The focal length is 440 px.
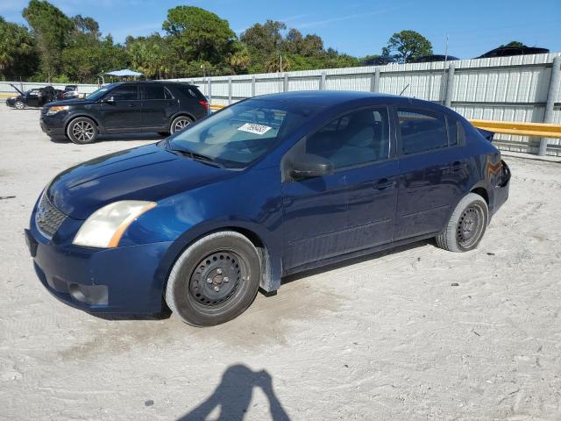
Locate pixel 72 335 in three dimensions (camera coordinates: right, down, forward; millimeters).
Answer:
(-1420, 852, 3004)

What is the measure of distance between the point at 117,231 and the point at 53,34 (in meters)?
76.2

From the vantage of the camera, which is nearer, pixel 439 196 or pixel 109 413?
pixel 109 413

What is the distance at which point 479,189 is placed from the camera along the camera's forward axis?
4.68 metres

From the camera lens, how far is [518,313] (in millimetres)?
3445

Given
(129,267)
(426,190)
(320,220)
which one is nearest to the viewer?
(129,267)

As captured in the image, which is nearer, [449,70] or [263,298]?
[263,298]

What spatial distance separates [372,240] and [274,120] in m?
1.33

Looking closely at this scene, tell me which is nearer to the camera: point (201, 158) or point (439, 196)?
point (201, 158)

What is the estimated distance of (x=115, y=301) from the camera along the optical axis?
2811 millimetres

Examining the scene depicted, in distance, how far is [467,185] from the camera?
4.44m

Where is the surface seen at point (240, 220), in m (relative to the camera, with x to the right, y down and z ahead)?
(-0.27, 0.07, 3.02)

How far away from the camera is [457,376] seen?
267 cm

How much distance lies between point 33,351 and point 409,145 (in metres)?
3.33

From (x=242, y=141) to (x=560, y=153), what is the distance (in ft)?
33.7

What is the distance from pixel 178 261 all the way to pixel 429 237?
2673 millimetres

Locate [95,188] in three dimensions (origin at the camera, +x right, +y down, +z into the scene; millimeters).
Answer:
(-1296, -157, 3094)

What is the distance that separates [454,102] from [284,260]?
37.7 ft

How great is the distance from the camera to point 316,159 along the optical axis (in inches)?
126

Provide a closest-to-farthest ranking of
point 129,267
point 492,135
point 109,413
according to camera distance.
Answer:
point 109,413 < point 129,267 < point 492,135

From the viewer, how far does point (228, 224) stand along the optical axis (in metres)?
2.98

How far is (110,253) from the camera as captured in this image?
2.71m

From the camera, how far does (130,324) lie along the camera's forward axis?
10.4 feet
